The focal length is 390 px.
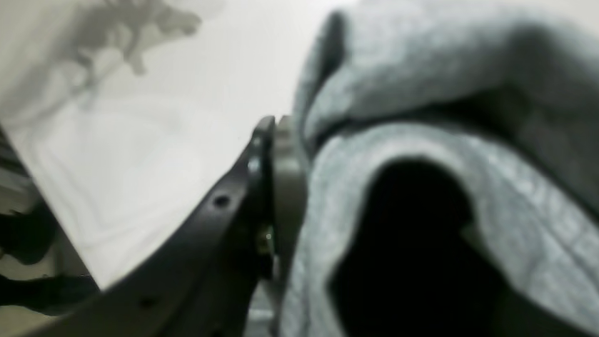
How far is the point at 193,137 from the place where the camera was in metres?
0.38

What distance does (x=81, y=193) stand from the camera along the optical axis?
394 mm

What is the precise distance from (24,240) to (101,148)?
99.5 cm

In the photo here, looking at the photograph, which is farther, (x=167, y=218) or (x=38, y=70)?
(x=38, y=70)

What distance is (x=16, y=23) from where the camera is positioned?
54.1 centimetres

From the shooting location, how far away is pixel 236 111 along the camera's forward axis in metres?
0.38

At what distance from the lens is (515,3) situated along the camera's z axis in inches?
13.52

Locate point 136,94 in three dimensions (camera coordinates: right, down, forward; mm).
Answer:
(-177, -80, 426)

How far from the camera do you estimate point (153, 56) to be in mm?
442

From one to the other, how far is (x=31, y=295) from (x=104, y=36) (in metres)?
0.90

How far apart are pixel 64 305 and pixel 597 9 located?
129.2 cm

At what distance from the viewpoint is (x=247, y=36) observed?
0.41 m

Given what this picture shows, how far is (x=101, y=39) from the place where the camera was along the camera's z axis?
477 millimetres

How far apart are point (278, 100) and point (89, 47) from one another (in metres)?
0.27

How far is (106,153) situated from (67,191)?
53 mm

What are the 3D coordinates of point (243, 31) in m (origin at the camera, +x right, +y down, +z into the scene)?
(-0.060, -0.147, 0.419)

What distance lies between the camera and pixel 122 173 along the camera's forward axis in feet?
1.28

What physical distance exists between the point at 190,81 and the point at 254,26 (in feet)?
0.29

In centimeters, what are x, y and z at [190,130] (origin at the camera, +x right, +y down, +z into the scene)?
(-10.8, -3.8, 38.8)
